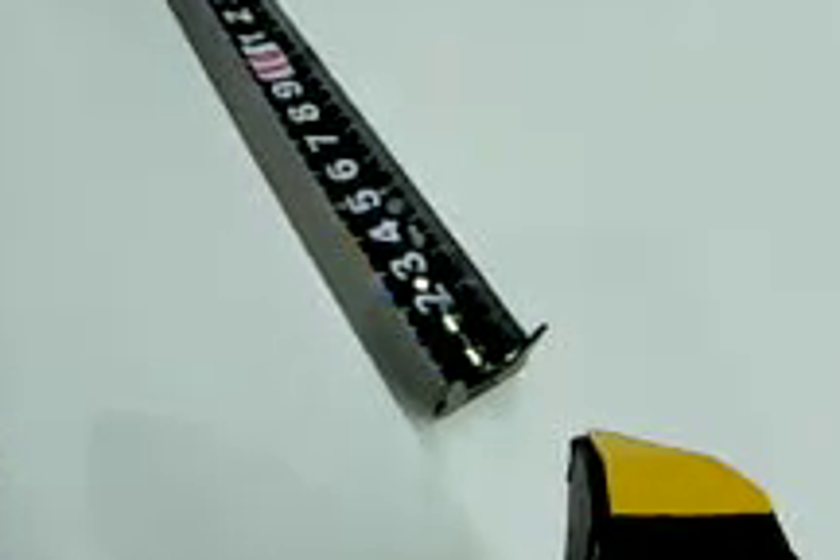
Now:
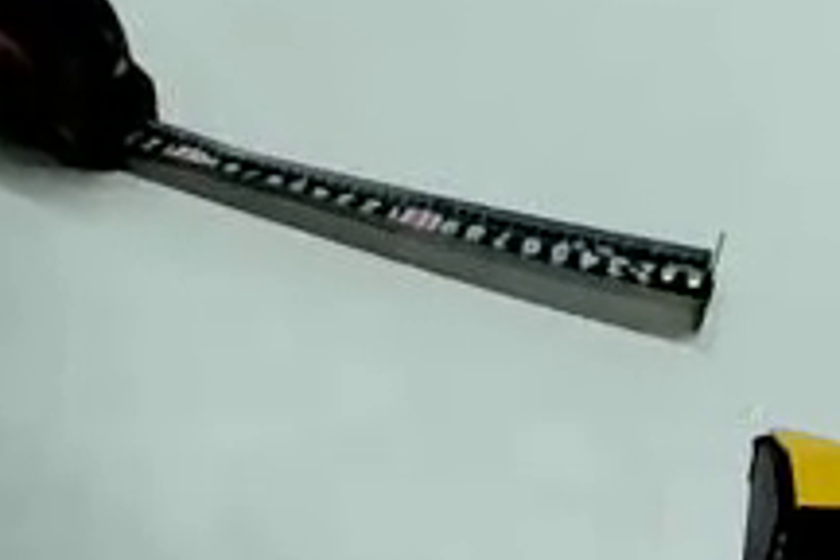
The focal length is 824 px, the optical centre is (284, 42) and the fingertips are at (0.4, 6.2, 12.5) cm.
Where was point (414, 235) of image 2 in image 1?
[247, 74]
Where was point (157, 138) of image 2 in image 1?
out of view
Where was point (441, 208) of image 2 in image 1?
[300, 62]
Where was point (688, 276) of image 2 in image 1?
[473, 344]
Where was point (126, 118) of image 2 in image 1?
out of view
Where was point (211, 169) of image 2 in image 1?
out of view
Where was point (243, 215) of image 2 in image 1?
out of view
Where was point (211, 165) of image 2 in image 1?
out of view
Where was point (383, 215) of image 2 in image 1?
[241, 33]
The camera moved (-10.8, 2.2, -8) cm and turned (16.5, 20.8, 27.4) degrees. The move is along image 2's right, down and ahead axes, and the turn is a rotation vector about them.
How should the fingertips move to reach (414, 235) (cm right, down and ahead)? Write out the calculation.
In image 1: (247, 74)
Lens distortion: small
Corrected for the turn = (247, 74) rotated by (-16.5, -20.8, -27.4) degrees = (11, 422)
Parallax in x = 11 - 414 = -403 px
Pixels from centre = 11 - 284 = -273 px
Depth = (focal length * move right - pixels from centre * move ahead) / parallax = (824 * (-10.8) - (-273) * (-8)) / (-403) = (-8899.2 - 2184) / (-403) = -11083.2 / (-403) = 27.5 cm
Right of the camera ≈ 4.5 cm
Down from the camera ≈ 6.6 cm
From the fingertips = (right, down, depth) - fingertips = (4.5, 6.6, 27.5) - (0.4, 6.2, 12.5) = (4.1, 0.4, 15.0) cm
Is that point where the fingertips would close? no
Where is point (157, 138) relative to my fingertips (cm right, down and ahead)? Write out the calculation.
In image 1: out of view, so can't triangulate
Depth by eye ≈ 33.9 cm
Right of the camera = (x - centre x) * depth / focal length = (157 - 284) * 33.9 / 824 = -5.2 cm
Down from the camera = (y - centre y) * depth / focal length = (138 - 42) * 33.9 / 824 = 3.9 cm
From the fingertips = (right, down, depth) - fingertips = (-5.2, 3.9, 33.9) - (0.4, 6.2, 12.5) = (-5.6, -2.3, 21.4) cm
Is that point where the fingertips would close? no
